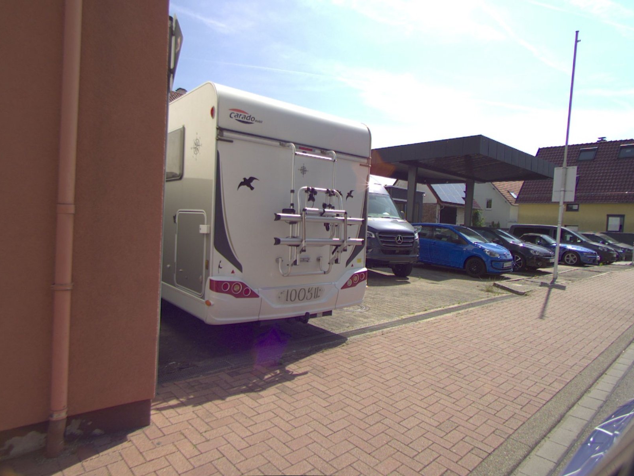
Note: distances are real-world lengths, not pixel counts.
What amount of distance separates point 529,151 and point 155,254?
1690 centimetres

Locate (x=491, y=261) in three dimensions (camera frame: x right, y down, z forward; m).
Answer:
(4.86, 0.63, 11.39)

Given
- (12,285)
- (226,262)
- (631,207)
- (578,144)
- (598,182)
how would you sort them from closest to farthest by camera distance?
(12,285)
(226,262)
(631,207)
(598,182)
(578,144)

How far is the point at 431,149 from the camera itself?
14.6 meters

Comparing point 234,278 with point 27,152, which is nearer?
point 27,152

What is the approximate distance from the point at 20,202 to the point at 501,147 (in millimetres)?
15485

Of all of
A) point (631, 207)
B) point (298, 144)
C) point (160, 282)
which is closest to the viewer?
point (160, 282)

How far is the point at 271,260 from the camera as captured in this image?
14.0 feet

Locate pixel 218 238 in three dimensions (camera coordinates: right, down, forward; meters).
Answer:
(-0.98, 0.00, 3.84)

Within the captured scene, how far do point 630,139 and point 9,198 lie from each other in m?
42.1

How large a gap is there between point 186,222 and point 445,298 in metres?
5.95

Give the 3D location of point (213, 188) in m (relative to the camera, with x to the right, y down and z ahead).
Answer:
(-1.01, -0.46, 3.77)

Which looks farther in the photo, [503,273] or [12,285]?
[503,273]

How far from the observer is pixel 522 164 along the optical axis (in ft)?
54.2

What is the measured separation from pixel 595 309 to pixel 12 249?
894cm

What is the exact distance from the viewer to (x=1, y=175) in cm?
194

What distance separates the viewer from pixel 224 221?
12.7ft

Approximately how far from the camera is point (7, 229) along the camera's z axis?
198cm

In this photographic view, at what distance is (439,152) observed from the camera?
47.4 feet

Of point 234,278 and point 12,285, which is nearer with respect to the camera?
point 12,285

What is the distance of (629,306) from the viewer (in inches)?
323

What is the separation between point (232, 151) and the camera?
12.8 feet

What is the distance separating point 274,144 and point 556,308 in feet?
21.0
